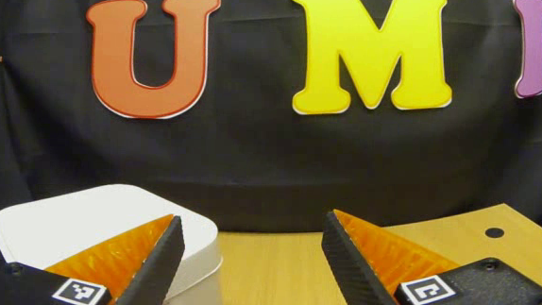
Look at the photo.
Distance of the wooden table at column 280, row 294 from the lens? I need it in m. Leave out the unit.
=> 0.485
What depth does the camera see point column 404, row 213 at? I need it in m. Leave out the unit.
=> 0.647
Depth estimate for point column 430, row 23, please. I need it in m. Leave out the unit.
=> 0.507
